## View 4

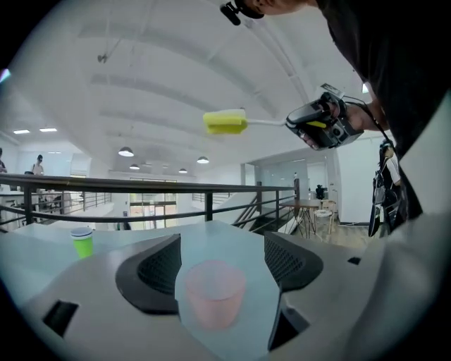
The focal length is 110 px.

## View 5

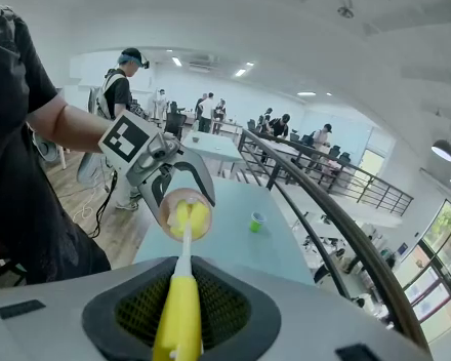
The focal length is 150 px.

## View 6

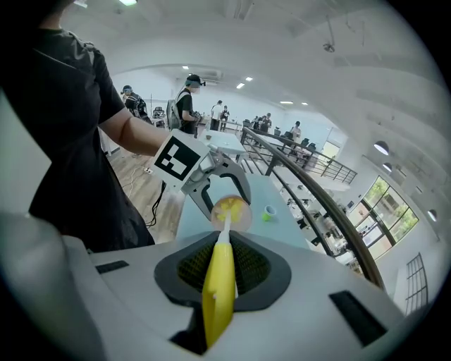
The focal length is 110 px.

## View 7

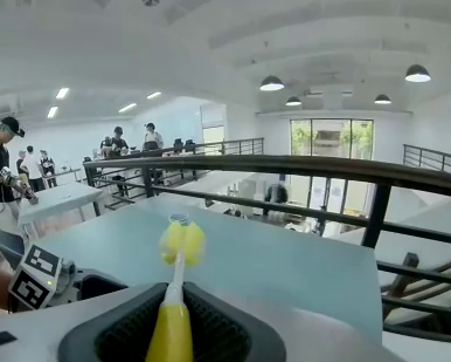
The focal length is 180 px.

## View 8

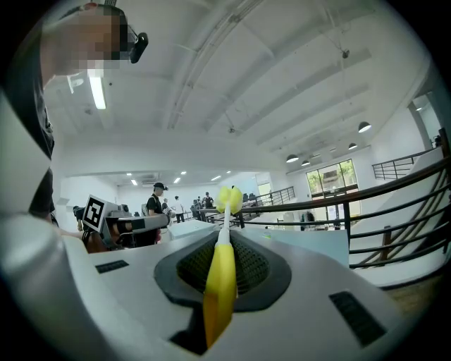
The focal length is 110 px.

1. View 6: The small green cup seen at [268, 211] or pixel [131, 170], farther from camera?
Pixel [131, 170].
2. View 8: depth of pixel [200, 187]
Approximately 711 cm.
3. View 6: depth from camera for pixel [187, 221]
Approximately 56 cm.
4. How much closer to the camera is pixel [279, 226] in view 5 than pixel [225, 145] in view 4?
450 cm.
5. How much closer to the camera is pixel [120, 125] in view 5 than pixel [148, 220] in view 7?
62 cm.
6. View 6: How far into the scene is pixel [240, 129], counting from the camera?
Approximately 629 cm.
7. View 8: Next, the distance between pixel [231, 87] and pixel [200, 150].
Approximately 211 cm.
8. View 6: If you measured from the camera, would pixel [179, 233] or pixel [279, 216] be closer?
Pixel [179, 233].
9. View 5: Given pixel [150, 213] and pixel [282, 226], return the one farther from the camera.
Pixel [150, 213].
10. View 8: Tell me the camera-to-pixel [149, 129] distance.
Approximately 255 cm.
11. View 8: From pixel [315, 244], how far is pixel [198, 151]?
Approximately 352 cm.
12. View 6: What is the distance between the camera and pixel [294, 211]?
Approximately 419 cm.
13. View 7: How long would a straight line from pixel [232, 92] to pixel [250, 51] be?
Approximately 138 cm.
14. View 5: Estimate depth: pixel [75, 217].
Approximately 122 cm.
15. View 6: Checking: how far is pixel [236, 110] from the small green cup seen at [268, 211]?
Approximately 715 cm.
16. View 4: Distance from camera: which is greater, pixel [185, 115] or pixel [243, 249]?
Pixel [185, 115].
